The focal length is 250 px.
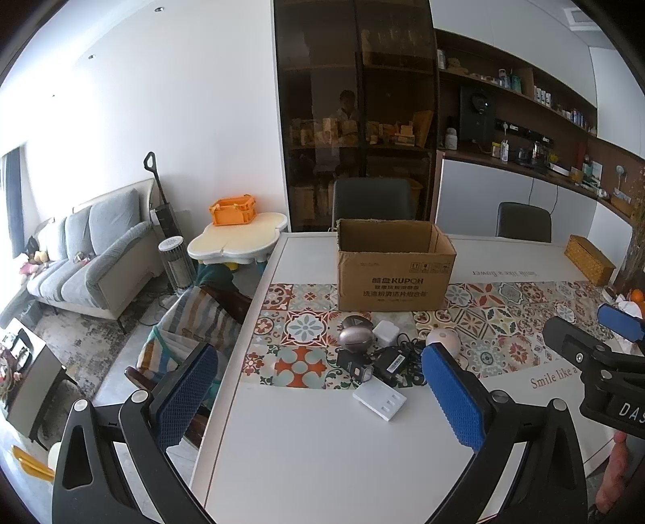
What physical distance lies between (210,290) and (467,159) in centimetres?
128.0

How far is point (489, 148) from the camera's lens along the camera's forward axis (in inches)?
48.11

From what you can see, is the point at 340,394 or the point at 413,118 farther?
the point at 413,118

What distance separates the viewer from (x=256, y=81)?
4.029ft

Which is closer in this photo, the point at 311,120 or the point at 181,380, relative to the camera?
the point at 181,380

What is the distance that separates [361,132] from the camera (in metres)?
1.135

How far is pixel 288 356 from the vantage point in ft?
1.421

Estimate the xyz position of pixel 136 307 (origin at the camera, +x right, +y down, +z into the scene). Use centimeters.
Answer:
(-151.6, 27.4, 162.1)

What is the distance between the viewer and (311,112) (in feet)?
3.665

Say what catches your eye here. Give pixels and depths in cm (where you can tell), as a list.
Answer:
- white table (323,452): 28.5 cm
- open cardboard box (396,266): 43.6 cm
- white flat charger (380,400): 33.4 cm
- pink dome (444,341)
- white plug cube (386,333): 43.0 cm
- striped chair (194,327): 47.2 cm

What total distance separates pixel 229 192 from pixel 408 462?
6.054ft

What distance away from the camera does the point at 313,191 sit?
4.596 ft

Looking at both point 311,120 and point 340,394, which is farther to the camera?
point 311,120

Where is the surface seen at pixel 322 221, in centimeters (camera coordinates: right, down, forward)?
(1.6, -32.4, 150.8)

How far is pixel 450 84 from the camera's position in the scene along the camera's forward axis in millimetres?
1077

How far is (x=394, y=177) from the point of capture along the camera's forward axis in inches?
52.84

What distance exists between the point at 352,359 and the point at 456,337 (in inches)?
8.04

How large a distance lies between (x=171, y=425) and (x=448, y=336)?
44.9cm
